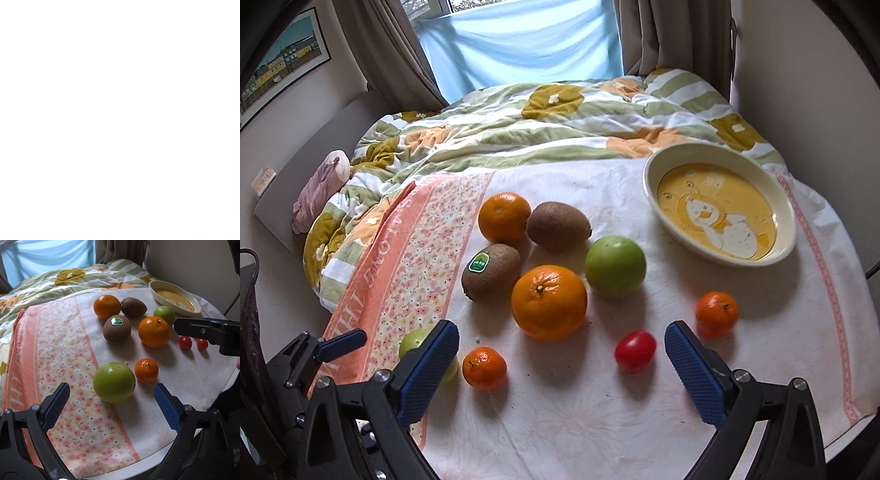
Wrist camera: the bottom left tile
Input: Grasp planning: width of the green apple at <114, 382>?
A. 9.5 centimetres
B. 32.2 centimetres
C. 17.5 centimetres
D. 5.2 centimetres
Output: D.
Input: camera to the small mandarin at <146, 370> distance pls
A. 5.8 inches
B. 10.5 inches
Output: A.
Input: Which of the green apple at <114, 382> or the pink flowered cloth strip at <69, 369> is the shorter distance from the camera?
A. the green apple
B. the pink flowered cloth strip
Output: A.
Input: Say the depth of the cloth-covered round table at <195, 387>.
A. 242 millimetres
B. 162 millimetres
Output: B.
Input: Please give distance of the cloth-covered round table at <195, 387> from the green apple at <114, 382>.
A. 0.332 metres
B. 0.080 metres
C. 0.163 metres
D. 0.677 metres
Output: C.
